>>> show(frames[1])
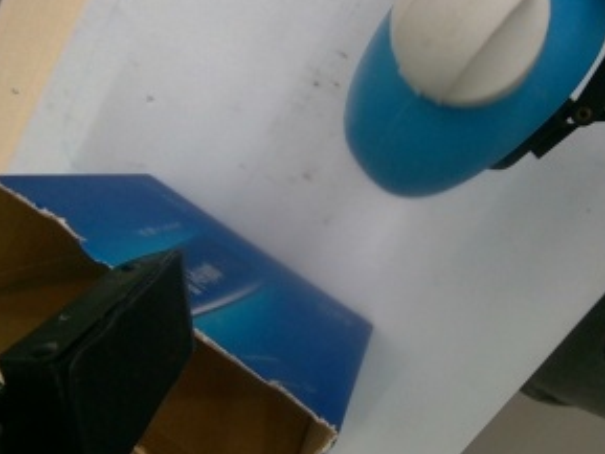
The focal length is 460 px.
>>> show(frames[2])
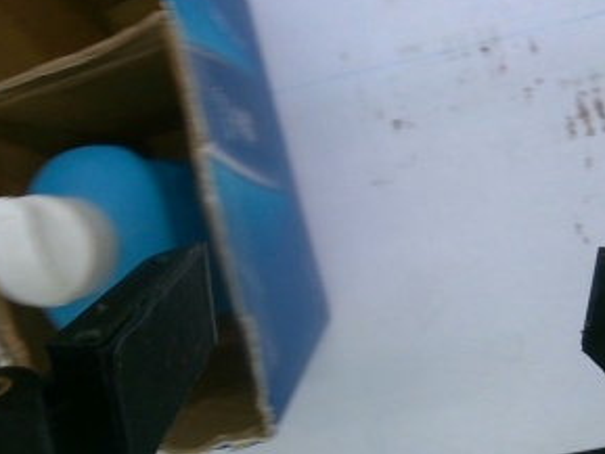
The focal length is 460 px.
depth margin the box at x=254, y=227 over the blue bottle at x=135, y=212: 34mm
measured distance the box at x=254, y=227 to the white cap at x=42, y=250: 80mm
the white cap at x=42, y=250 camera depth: 139mm
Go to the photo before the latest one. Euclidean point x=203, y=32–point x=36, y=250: 219mm
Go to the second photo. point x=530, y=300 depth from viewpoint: 303mm
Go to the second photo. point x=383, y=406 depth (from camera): 326mm
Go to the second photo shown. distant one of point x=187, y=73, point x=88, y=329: point x=187, y=73
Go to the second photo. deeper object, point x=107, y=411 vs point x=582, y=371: point x=582, y=371
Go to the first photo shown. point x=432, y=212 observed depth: 372mm
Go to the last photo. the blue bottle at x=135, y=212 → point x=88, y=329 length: 101mm
